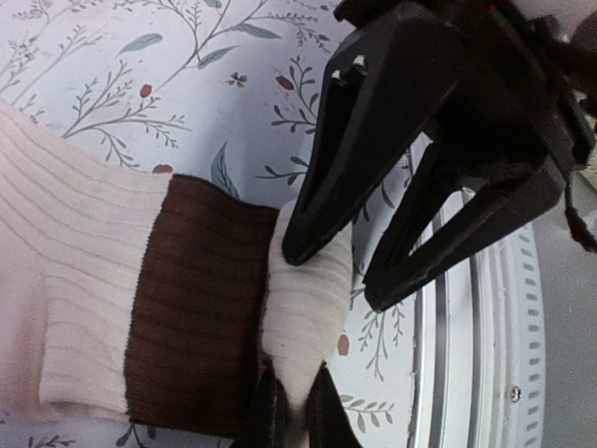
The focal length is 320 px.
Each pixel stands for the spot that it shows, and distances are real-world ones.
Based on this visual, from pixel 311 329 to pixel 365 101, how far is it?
6.2 centimetres

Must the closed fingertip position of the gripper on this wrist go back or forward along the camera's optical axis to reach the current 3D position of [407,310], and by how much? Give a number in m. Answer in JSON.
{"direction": "forward", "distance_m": 0.040}

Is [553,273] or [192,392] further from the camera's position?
[553,273]

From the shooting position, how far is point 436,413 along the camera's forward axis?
120 mm

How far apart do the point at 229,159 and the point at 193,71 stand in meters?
0.052

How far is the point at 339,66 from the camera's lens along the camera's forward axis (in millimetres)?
104

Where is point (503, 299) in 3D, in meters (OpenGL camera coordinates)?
(0.125, -0.048, -0.160)

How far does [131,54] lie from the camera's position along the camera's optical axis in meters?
0.127

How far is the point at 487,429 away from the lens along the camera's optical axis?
0.410 ft

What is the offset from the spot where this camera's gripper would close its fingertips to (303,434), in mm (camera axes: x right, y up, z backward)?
(2, -8, 19)

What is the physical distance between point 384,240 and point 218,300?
0.222ft

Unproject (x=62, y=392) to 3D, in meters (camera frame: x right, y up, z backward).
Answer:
(-0.065, -0.048, -0.063)

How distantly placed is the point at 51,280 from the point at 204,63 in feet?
0.389

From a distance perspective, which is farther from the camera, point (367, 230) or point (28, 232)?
point (367, 230)

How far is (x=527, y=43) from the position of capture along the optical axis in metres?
0.062

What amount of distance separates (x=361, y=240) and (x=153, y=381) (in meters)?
0.099

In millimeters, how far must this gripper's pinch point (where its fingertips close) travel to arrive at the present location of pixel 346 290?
34

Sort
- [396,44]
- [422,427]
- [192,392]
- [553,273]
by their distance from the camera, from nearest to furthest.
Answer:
[396,44] → [192,392] → [422,427] → [553,273]

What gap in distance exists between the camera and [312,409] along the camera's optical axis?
75 millimetres

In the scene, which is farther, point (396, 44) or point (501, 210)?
point (501, 210)

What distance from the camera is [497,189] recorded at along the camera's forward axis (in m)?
0.085

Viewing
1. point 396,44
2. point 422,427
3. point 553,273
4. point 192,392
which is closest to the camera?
point 396,44

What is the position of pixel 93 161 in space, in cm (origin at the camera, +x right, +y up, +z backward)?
(-7.5, 2.2, -10.0)

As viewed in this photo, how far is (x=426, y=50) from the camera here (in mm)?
62

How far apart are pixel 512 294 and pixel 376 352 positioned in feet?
0.369

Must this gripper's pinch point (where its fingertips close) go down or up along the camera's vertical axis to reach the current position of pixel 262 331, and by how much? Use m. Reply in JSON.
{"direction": "up", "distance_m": 0.018}

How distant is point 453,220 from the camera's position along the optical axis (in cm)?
9.5
